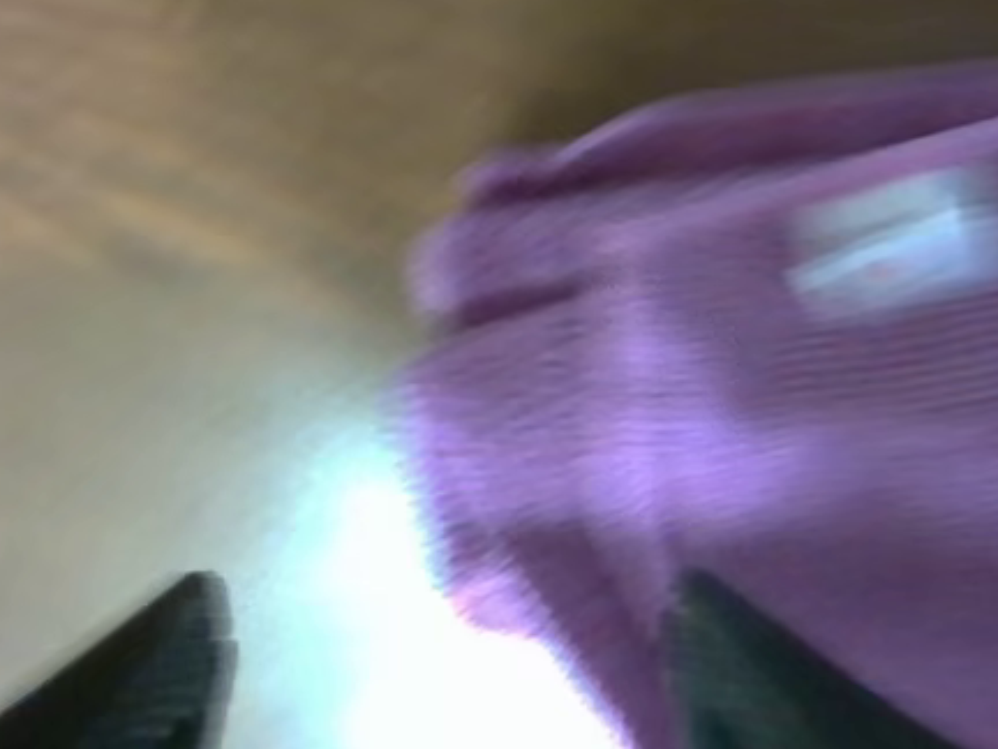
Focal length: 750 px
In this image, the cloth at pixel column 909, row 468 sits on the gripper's right.
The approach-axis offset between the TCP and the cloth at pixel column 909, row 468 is 0.044 m.
